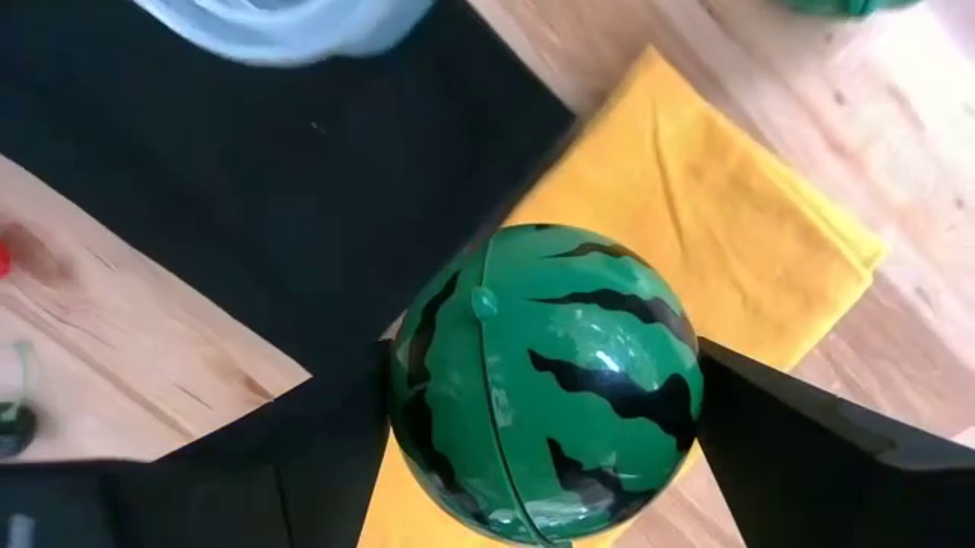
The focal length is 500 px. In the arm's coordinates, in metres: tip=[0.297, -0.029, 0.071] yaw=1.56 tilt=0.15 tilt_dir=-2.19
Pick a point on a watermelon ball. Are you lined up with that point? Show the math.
Watermelon ball: at (546, 382)
Where the gripper would land: (545, 358)
Offset right in the image ≈ 0.001 m
Offset up in the image ≈ 0.012 m (as if seen from straight overhead; perspective puts the point's pixel below the landing spot)
Image right, in the arm's axes = (cos(yaw), sin(yaw)) = (cos(1.56), sin(1.56)) = (0.011, 1.000)
Image up, in the arm's axes = (-sin(yaw), cos(yaw)) = (-1.000, 0.011)
Move = offset right × image right + offset up × image up = 0.001 × (0.011, 1.000) + 0.012 × (-1.000, 0.011) = (-0.012, 0.001) m
Target = tip + move = (0.297, -0.029) + (-0.012, 0.001) = (0.285, -0.028) m
Distance to move = √((-0.012)² + 0.001²) = 0.012 m
Lined up (within 0.02 m)? 0.012 < 0.02, so yes
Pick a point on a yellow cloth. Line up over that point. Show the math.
Yellow cloth: at (661, 181)
Where the gripper would land: (545, 358)
Offset right in the image ≈ 0.036 m
Offset up in the image ≈ 0.033 m
Image right, in the arm's axes = (cos(yaw), sin(yaw)) = (cos(1.56), sin(1.56)) = (0.011, 1.000)
Image up, in the arm's axes = (-sin(yaw), cos(yaw)) = (-1.000, 0.011)
Move = offset right × image right + offset up × image up = 0.036 × (0.011, 1.000) + 0.033 × (-1.000, 0.011) = (-0.033, 0.036) m
Target = tip + move = (0.297, -0.029) + (-0.033, 0.036) = (0.264, 0.007) m
Distance to move = √((-0.033)² + 0.036²) = 0.049 m
Already lined up (within 0.02 m)? 0.049 ≥ 0.02, so no
